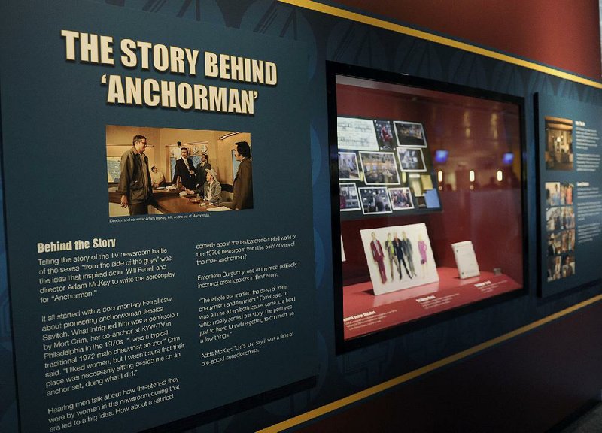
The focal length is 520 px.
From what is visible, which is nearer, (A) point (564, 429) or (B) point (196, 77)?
(B) point (196, 77)

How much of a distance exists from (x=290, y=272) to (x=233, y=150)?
19.5 inches

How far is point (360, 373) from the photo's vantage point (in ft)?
7.33

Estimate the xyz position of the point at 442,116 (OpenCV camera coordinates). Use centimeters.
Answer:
(76, -54, 284)

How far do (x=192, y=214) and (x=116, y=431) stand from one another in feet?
2.23

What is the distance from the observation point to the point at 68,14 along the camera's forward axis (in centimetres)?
143

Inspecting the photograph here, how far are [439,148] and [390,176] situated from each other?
1.32 feet

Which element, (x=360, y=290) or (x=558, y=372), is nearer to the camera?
(x=360, y=290)

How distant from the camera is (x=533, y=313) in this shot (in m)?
3.29

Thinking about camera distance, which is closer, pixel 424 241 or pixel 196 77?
pixel 196 77

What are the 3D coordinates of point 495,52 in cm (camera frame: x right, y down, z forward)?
(111, -94, 298)

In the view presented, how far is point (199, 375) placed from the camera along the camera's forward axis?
1702 mm

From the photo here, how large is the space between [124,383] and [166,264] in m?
0.37

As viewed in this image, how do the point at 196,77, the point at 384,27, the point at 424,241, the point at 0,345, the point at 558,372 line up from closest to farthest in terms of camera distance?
the point at 0,345, the point at 196,77, the point at 384,27, the point at 424,241, the point at 558,372

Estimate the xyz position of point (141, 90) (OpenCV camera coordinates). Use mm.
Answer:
(-477, -376, 1564)

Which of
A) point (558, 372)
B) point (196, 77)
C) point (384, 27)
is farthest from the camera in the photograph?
point (558, 372)

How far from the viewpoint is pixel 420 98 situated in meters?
2.66

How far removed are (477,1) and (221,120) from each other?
1886 millimetres

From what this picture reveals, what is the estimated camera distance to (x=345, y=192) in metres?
2.46

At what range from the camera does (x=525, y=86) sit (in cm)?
322

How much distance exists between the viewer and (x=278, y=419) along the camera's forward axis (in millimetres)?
1938

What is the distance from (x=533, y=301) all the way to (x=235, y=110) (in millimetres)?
2449

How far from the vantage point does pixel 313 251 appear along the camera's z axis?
6.57 ft
